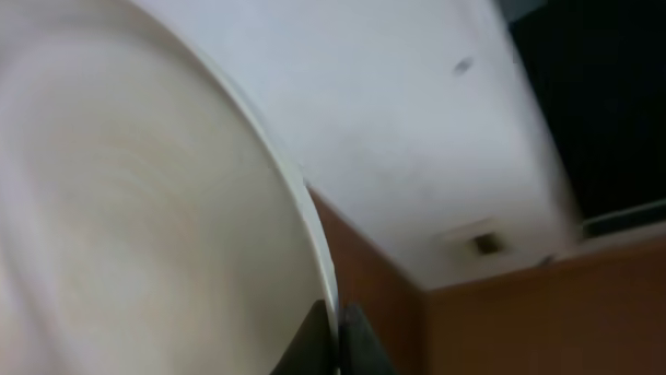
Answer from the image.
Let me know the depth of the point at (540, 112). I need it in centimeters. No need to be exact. Around 58 cm
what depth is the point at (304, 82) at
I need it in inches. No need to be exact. Around 20 in
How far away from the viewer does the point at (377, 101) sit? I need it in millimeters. Around 530 mm
